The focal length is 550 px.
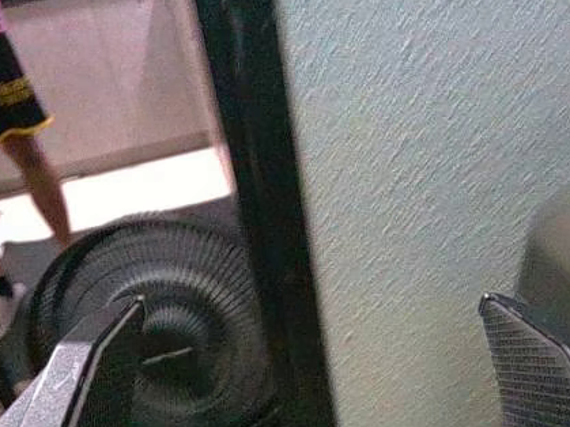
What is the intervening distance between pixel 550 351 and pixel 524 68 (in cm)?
26.5

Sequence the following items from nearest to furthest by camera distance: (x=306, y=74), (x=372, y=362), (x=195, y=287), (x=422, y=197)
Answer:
(x=306, y=74), (x=422, y=197), (x=372, y=362), (x=195, y=287)

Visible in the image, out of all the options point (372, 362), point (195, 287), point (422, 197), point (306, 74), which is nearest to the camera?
point (306, 74)

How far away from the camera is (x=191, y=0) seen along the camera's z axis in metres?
0.282

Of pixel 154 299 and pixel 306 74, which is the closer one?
pixel 306 74

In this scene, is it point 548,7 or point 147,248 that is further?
point 147,248

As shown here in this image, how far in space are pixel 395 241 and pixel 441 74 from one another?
104mm

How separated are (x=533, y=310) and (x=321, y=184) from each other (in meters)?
0.226

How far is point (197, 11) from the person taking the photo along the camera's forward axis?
0.286 metres

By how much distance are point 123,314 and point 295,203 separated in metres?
0.234

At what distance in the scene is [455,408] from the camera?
0.425 metres

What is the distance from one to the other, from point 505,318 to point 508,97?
0.816 ft

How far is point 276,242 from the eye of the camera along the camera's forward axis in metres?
0.340

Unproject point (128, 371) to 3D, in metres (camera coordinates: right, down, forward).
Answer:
(-0.028, 0.028, 0.094)

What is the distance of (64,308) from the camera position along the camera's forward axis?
24.29 inches

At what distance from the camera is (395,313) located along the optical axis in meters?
0.377

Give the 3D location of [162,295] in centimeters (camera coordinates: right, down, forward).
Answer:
(-13.7, 9.2, 60.1)

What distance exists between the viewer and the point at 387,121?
1.026ft

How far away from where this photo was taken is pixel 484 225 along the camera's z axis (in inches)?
14.02

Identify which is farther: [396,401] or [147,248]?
[147,248]

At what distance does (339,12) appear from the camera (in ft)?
0.922

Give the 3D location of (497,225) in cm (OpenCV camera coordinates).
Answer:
(13.6, 0.8, 35.8)

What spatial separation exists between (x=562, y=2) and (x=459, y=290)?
7.16 inches
